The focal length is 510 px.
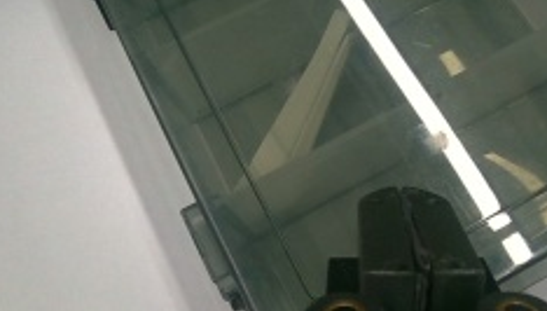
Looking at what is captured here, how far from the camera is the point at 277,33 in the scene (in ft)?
0.537

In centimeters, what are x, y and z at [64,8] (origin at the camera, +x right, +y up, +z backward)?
(-7.9, 5.6, -21.5)

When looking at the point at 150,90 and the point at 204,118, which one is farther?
the point at 204,118

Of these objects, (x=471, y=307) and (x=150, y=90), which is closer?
(x=471, y=307)

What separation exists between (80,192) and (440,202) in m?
0.129

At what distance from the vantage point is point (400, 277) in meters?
0.075

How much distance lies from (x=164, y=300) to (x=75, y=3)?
4.81 inches

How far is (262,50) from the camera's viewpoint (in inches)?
6.61

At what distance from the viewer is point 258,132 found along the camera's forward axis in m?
0.179

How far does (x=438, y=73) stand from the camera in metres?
0.177

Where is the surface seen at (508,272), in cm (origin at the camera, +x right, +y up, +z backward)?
(5.5, -2.7, -11.0)

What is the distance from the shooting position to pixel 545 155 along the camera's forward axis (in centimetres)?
15.8

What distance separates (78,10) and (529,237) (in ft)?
0.603

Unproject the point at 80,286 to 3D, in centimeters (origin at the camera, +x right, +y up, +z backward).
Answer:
(-6.1, -4.3, -17.3)

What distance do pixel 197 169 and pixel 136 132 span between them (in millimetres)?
66

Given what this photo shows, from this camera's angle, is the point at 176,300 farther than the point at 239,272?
Yes

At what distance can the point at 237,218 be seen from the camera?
124 mm

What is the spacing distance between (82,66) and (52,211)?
5.5cm

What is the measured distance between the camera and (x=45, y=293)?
0.570 feet

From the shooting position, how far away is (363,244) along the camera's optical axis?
3.34 inches

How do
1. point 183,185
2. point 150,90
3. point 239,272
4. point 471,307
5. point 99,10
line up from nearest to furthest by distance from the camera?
point 471,307 < point 239,272 < point 150,90 < point 183,185 < point 99,10

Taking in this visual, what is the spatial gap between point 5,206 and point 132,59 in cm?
7.4

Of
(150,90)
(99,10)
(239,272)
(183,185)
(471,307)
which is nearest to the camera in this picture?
(471,307)
